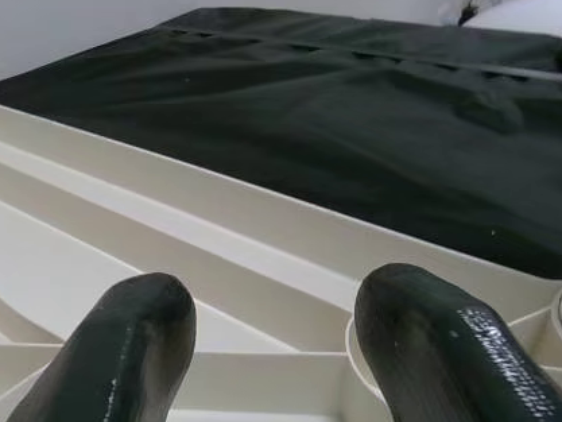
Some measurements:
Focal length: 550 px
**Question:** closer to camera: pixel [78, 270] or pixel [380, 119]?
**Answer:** pixel [78, 270]

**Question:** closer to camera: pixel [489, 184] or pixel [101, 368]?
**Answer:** pixel [101, 368]

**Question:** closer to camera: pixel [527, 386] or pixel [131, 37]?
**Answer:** pixel [527, 386]

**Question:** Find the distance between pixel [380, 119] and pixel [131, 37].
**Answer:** 364 millimetres

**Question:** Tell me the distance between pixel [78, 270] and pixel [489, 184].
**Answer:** 236 millimetres

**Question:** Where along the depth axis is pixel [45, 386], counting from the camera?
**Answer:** 63 millimetres

